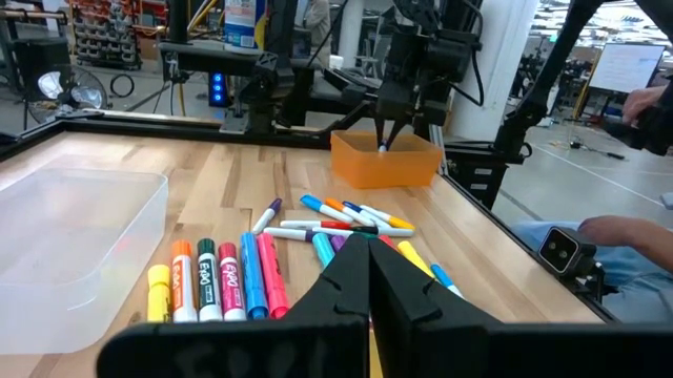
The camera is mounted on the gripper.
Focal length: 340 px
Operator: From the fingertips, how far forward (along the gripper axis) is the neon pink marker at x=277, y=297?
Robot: 15.3 cm.
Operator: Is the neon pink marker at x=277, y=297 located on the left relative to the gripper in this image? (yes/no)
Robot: Yes.
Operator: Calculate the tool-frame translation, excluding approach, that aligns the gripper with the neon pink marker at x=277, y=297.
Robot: Left by 6.6 cm / down by 13.5 cm.
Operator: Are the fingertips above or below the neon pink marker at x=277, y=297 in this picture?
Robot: Above.
